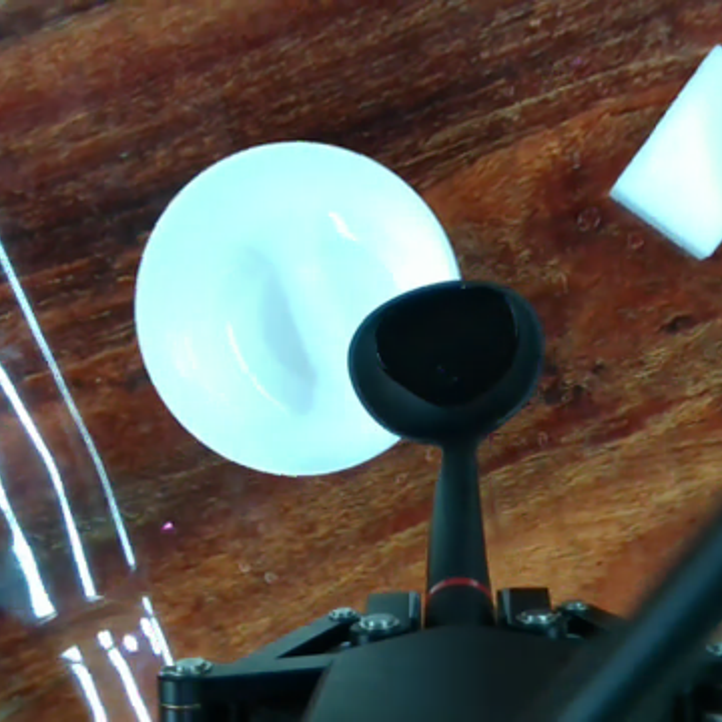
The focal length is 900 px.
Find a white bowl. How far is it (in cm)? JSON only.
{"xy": [299, 237], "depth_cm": 56.7}
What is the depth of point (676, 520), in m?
0.574
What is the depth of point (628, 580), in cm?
57.9
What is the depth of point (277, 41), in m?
0.572
